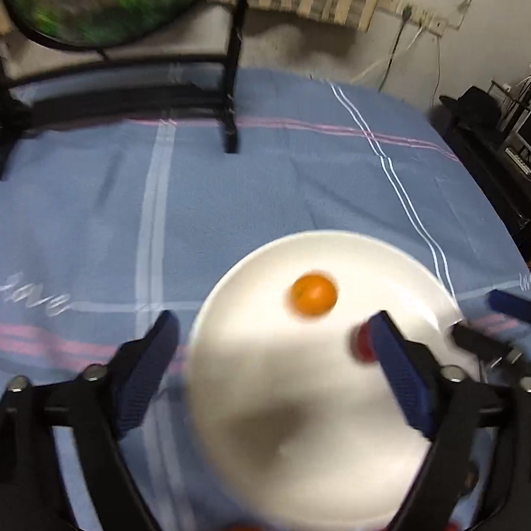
Between the blue plaid tablecloth at pixel (82,218) and the small round orange fruit at pixel (314,294), the one closer to the camera is the small round orange fruit.
The round white ceramic plate at pixel (273,434) lies at roughly 17.7cm from the camera.
The true width of the small round orange fruit at pixel (314,294) is 3.9cm.
